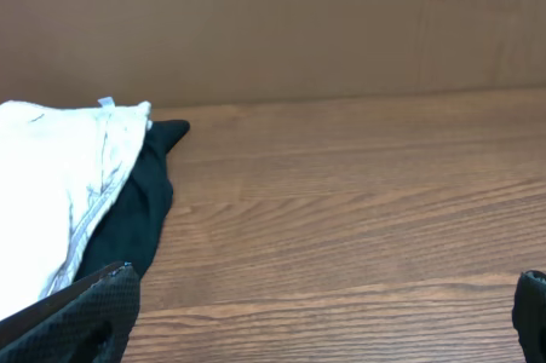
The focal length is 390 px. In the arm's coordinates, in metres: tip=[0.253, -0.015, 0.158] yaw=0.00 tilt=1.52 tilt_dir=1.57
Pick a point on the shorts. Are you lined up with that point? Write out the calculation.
Shorts: pixel (13, 186)
Going straight down, the gripper lands: below the picture
Gap right in the picture ≈ -0.264 m
Gap up in the picture ≈ 0.199 m
Picture right, in the arm's axes = (cos(yaw), sin(yaw)) = (cos(0.00), sin(0.00)) = (1.000, 0.000)
Picture up, in the arm's axes = (-sin(yaw), cos(yaw)) = (0.000, 1.000)
Move = gap right × picture right + gap up × picture up = -0.264 × (1.000, 0.000) + 0.199 × (0.000, 1.000) = (-0.264, 0.199) m
Goal = tip + move = (0.253, -0.015) + (-0.264, 0.199) = (-0.011, 0.184) m
Length of the move = √((-0.264)² + 0.199²) = 0.331 m
Lined up (within 0.02 m)? 0.331 ≥ 0.02, so no
